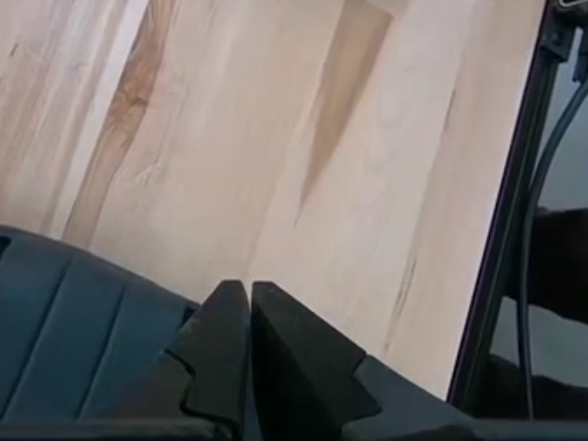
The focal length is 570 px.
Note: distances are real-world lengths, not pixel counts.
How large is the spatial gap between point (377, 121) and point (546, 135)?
0.124 meters

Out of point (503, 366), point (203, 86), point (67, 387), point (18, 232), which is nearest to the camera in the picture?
point (67, 387)

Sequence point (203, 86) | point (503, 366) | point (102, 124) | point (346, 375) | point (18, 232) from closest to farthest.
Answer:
point (346, 375), point (18, 232), point (102, 124), point (203, 86), point (503, 366)

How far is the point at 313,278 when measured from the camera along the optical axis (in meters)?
0.292

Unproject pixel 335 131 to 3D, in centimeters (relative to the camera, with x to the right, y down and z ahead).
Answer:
(2.1, -4.6, 29.8)

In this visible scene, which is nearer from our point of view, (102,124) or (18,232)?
(18,232)

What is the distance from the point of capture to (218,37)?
0.871ft

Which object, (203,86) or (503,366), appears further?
(503,366)

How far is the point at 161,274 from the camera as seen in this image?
0.826 ft

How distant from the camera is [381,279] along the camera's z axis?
1.028ft

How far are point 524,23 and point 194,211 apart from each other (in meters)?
0.243

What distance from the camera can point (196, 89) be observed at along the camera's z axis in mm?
260

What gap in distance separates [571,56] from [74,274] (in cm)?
33.0

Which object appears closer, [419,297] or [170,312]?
[170,312]

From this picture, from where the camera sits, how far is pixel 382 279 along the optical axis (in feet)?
1.031

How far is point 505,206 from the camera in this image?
358 mm

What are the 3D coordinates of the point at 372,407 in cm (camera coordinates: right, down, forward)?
(0.8, 2.0, 6.3)

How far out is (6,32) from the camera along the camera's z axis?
21.7 centimetres

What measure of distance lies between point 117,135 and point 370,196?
0.138m

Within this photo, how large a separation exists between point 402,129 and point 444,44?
59mm

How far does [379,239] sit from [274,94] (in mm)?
96

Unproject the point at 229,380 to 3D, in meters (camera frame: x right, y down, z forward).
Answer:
(-0.008, 0.019, 0.066)

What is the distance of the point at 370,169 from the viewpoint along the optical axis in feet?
1.016
